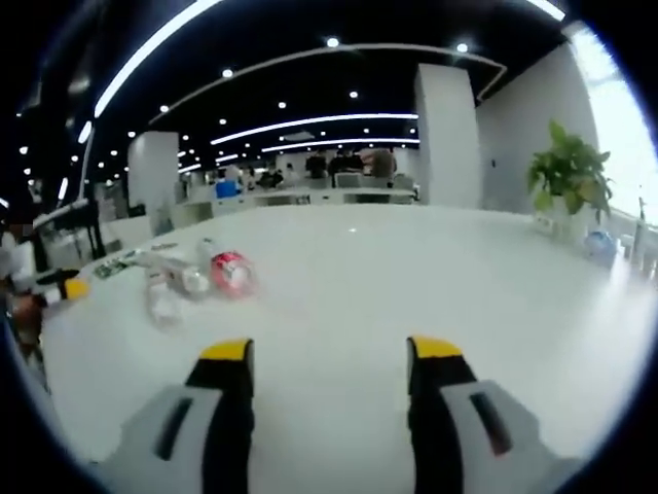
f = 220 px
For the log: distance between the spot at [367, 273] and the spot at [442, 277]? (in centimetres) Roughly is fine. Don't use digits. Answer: ten centimetres
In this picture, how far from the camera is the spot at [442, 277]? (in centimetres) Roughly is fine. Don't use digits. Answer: twenty-six centimetres
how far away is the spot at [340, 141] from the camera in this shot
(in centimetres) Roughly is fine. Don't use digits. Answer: four hundred thirty-eight centimetres
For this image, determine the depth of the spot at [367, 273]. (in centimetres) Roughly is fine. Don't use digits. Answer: twenty-nine centimetres
